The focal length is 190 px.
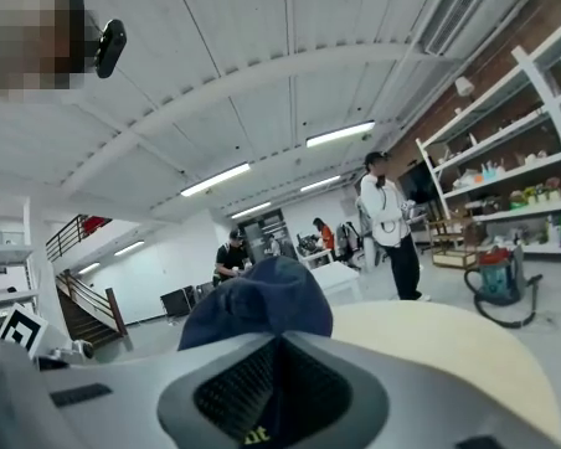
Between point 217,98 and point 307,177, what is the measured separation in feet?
11.62

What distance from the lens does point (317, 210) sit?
4.94 metres

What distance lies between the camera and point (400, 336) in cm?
43.1

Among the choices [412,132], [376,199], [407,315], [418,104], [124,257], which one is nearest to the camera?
[407,315]

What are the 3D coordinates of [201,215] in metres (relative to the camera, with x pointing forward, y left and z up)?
(4.383, 1.924, 0.243)

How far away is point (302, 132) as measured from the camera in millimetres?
3237

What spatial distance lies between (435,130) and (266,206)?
4.07 meters

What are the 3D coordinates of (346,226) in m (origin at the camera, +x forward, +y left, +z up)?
(4.388, -1.602, -0.035)

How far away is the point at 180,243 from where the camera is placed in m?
4.32

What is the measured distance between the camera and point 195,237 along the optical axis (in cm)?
433.4

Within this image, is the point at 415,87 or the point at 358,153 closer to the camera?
the point at 415,87

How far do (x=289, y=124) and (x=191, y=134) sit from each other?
153.1cm

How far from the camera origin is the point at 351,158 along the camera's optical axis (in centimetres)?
487.9

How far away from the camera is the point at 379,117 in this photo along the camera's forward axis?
10.926ft

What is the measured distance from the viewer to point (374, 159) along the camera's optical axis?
1653 millimetres

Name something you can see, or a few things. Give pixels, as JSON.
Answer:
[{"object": "cap", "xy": [258, 297]}]

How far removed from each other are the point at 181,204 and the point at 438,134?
4.88 metres

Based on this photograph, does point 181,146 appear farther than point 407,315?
Yes
